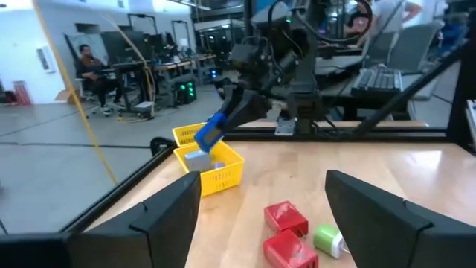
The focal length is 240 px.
**Question:** For the gripper to line up with the red block near (283, 217), what vertical move in the gripper's own frame is needed? Tell me briefly.
**Answer:** About 17.9 cm down.

**Question:** Ignoring left-right and up-down, how far ahead of the fingers along the tool axis is the red block near (283, 217)? Tell me briefly.
**Answer:** Approximately 19.9 cm.

**Question:** Please report the left/right offset of the red block near (283, 217) from the gripper. Answer in a sentence.
**Answer:** It's 5.4 cm right.

